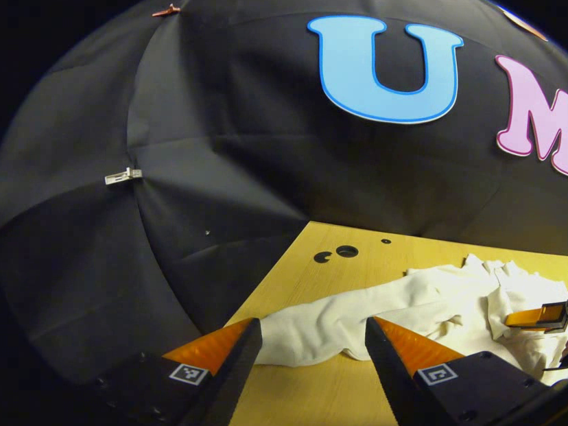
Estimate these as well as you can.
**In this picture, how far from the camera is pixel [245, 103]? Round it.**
0.48 m

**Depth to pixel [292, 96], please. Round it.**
0.43 m

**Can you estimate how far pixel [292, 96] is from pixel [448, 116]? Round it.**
0.34 m

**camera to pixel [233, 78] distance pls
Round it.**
0.44 m

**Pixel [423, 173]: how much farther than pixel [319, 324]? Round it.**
0.11 m

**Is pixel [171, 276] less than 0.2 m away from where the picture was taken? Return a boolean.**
false

